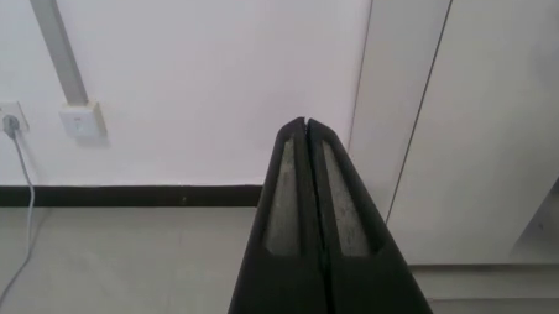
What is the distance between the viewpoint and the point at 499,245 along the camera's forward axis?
1.984 feet

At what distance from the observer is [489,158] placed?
1.587ft

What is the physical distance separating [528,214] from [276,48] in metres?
0.432

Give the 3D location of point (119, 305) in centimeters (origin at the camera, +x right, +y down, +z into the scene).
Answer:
(-26.8, 24.9, 66.9)

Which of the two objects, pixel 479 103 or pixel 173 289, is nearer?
pixel 479 103

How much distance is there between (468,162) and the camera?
0.487m

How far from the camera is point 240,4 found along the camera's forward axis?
579 millimetres

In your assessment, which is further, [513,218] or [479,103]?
[513,218]

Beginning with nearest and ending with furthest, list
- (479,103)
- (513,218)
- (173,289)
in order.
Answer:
(479,103) < (513,218) < (173,289)

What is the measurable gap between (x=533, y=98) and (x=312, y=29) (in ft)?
1.023

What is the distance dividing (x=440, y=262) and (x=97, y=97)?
613 mm

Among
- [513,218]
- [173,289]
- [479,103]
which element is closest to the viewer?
[479,103]

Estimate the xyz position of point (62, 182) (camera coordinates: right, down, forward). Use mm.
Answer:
(-418, 48, 765)

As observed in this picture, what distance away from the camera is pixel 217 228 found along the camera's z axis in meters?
0.782

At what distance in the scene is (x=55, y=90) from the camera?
643 millimetres

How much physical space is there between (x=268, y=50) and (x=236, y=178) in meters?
0.271

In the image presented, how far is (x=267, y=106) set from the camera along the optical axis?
686mm

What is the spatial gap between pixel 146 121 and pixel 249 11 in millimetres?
262

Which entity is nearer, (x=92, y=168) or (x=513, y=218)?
(x=513, y=218)

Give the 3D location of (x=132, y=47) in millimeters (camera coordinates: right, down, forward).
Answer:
(-225, -168, 608)

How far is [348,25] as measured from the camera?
23.75 inches

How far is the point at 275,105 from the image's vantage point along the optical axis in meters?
0.685

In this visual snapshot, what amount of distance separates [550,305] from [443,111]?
508mm
